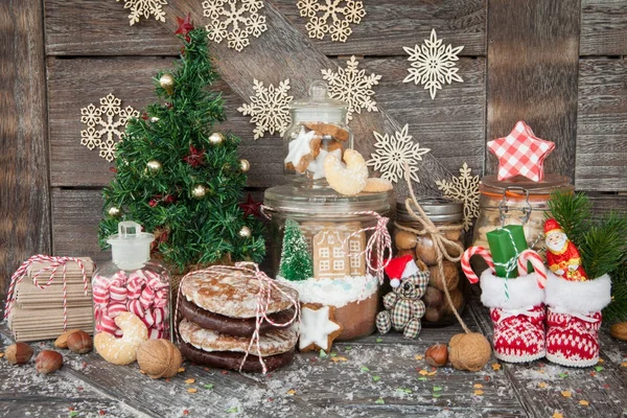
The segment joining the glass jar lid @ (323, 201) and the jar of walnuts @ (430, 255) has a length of 13 centimetres.
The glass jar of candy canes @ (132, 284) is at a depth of 94 centimetres.
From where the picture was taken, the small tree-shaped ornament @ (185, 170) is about 99 centimetres away.
